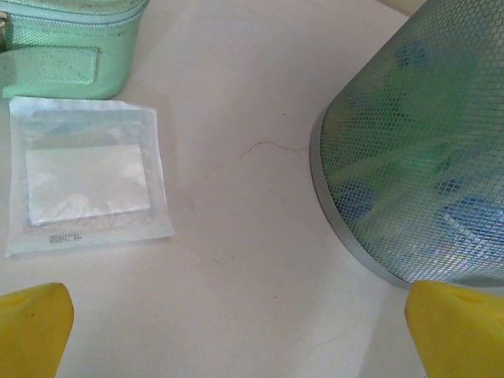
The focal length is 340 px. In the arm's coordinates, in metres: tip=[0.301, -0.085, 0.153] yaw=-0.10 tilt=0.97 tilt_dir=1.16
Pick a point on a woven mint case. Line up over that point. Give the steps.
Woven mint case: at (53, 22)
Where the gripper would land: (148, 321)
Error right in the picture ≈ -0.078 m
Error up in the picture ≈ 0.136 m
Picture right, in the arm's axes = (cos(yaw), sin(yaw)) = (cos(-0.10), sin(-0.10)) = (0.995, -0.100)
Picture up, in the arm's axes = (-sin(yaw), cos(yaw)) = (0.100, 0.995)
Move = error right × picture right + error up × picture up = -0.078 × (0.995, -0.100) + 0.136 × (0.100, 0.995) = (-0.064, 0.143) m
Target = tip + move = (0.301, -0.085) + (-0.064, 0.143) = (0.237, 0.058) m
Distance to move = √((-0.064)² + 0.143²) = 0.157 m
Lined up before the move (within 0.02 m)? 0.157 ≥ 0.02, so no
